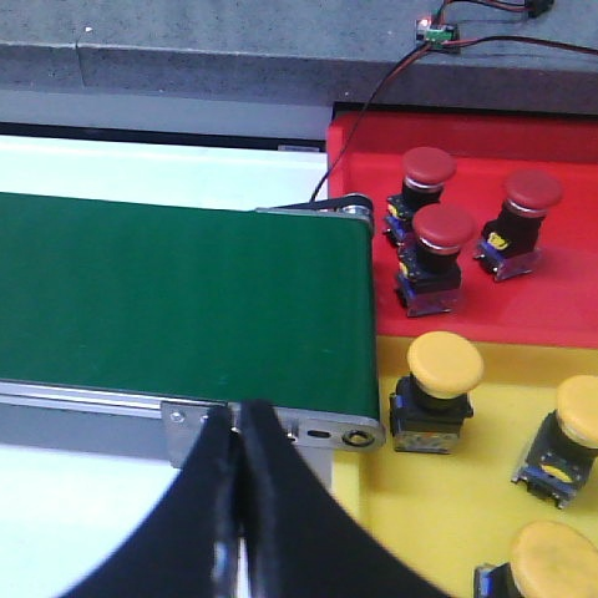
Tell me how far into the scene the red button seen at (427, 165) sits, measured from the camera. Approx. 0.426 m.
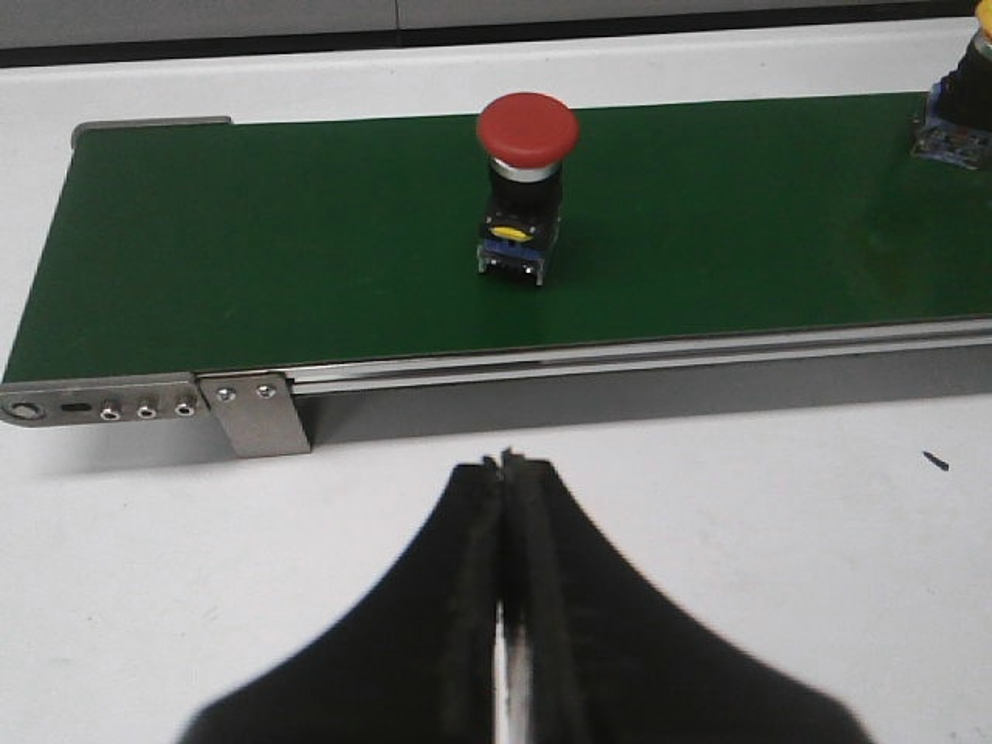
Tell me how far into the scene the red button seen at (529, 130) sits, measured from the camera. Approx. 0.280 m.
